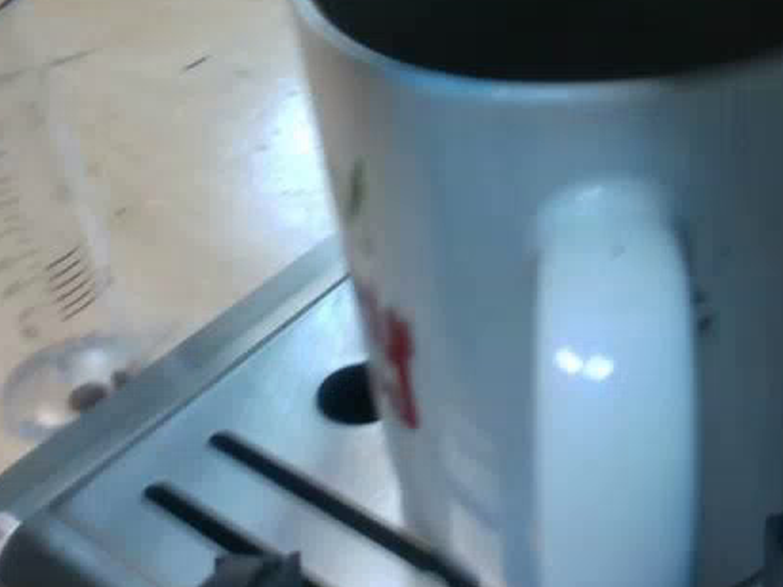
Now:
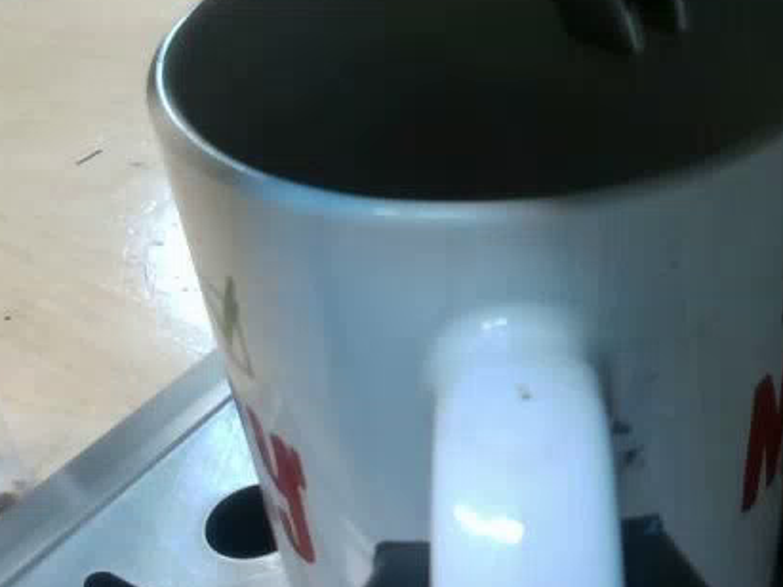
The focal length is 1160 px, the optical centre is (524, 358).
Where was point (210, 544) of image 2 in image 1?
[319, 412]
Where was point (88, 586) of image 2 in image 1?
[213, 440]
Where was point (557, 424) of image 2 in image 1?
[652, 278]
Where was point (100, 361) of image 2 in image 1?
[207, 255]
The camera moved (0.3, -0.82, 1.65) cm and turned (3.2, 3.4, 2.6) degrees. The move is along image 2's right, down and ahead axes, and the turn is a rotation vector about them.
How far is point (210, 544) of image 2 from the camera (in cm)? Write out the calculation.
Match in image 1: (319, 412)
Lens distortion: small
With the camera's turn undone = (319, 412) rotated by (-3.2, -3.4, -2.6) degrees = (250, 489)
Shift in y = 489 − 544 = -55 px
Pixels from centre = 489 − 358 = 131 px
Depth = (focal length × move down − pixels from centre × move ahead) ÷ shift = (1160 × (-0.82) − 131 × 1.65) ÷ (-55) = (-951.2 − 216.15) ÷ (-55) = -1167.35 ÷ (-55) = 21.2 cm
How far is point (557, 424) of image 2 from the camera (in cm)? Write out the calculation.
Match in image 1: (652, 278)
Lens distortion: small
With the camera's turn undone = (652, 278) rotated by (-3.2, -3.4, -2.6) degrees = (580, 339)
Shift in y = 339 − 424 = -85 px
Pixels from centre = 339 − 358 = -19 px
Depth = (focal length × move down − pixels from centre × move ahead) ÷ shift = (1160 × (-0.82) − (-19) × 1.65) ÷ (-85) = (-951.2 − (-31.35)) ÷ (-85) = -919.85 ÷ (-85) = 10.8 cm
